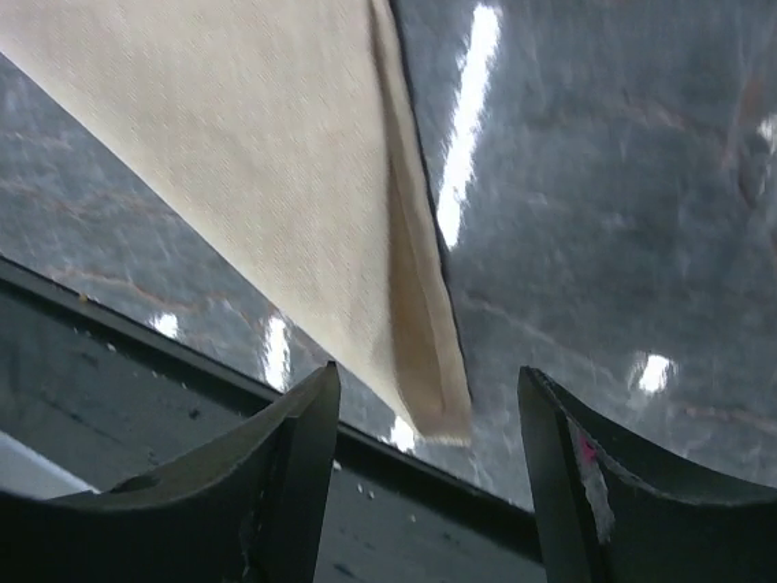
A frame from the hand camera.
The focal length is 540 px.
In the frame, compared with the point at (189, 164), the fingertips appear lower.
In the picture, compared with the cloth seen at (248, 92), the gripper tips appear lower.
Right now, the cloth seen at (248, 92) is 11.0 centimetres from the gripper tips.
